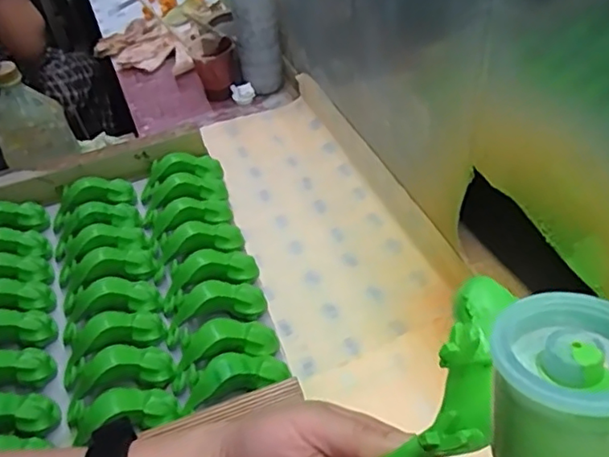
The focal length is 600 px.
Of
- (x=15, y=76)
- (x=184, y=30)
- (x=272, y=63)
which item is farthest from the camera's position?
(x=184, y=30)

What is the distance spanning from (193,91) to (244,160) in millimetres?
192

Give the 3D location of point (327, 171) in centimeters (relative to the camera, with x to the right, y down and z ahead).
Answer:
(2.8, -6.9, 73.5)

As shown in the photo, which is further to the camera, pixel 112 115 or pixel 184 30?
pixel 112 115

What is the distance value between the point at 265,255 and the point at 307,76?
0.281m

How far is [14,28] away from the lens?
1.080m

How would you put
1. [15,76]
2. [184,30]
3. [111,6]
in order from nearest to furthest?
[15,76] → [184,30] → [111,6]

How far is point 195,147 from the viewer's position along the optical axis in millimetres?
724

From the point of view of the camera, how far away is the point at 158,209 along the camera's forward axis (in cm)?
68.1

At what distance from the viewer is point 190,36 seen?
1.010 meters

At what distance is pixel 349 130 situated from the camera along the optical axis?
30.15 inches

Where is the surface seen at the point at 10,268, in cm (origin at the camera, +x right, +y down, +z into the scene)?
(-30.4, 4.1, 62.1)

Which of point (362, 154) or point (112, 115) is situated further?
point (112, 115)

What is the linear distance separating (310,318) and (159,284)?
0.542 feet

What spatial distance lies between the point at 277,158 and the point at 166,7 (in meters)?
0.507

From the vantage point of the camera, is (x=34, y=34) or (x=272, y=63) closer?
(x=272, y=63)

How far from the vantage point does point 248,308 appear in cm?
56.2

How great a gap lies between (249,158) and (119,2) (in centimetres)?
55.5

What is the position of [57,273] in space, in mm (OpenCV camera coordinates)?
(-269, 50, 657)

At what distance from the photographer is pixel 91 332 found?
0.548 m

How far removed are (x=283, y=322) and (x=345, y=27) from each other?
407 millimetres

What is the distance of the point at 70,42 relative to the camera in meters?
1.760

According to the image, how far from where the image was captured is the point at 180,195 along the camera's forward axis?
2.203 ft
